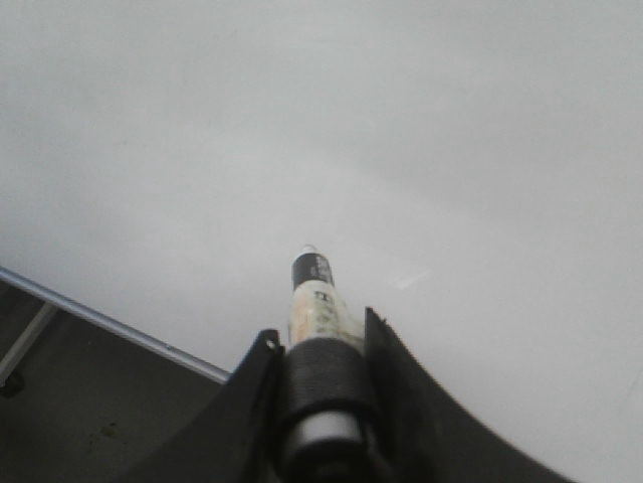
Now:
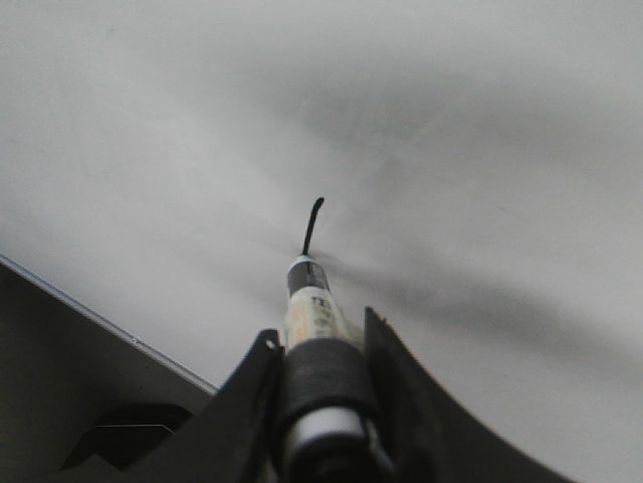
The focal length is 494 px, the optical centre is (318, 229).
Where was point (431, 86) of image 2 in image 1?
[418, 46]
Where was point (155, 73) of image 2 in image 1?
[255, 74]
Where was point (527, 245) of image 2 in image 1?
[478, 134]
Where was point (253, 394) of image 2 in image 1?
on the gripper
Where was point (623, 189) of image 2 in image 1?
[517, 84]
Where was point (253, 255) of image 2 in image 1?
[304, 200]
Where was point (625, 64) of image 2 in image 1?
[504, 19]
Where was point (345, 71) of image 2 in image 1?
[373, 48]
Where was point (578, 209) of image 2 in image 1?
[499, 102]
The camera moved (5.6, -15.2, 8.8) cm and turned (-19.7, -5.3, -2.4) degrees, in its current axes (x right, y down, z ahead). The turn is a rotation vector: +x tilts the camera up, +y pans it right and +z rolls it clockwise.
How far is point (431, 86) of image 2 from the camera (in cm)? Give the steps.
In image 1: (418, 46)
Lens distortion: small
Without the rotation = (418, 46) rotated by (19.7, 5.3, 2.4) degrees = (510, -188)
Shift in y = -188 - 86 = -274 px
Pixels from centre = -188 - 229 = -417 px
Depth = (focal length * move down - pixels from centre * move ahead) / shift = (494 * (-15.2) - (-417) * 8.8) / (-274) = (-7508.8 - (-3669.6)) / (-274) = -3839.2 / (-274) = 14.0 cm
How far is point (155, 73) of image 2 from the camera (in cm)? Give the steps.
In image 1: (255, 74)
Lens distortion: small
Without the rotation = (255, 74) rotated by (19.7, 5.3, 2.4) degrees = (306, -145)
Shift in y = -145 - 73 = -218 px
Pixels from centre = -145 - 229 = -374 px
Depth = (focal length * move down - pixels from centre * move ahead) / shift = (494 * (-15.2) - (-374) * 8.8) / (-218) = (-7508.8 - (-3291.2)) / (-218) = -4217.6 / (-218) = 19.3 cm
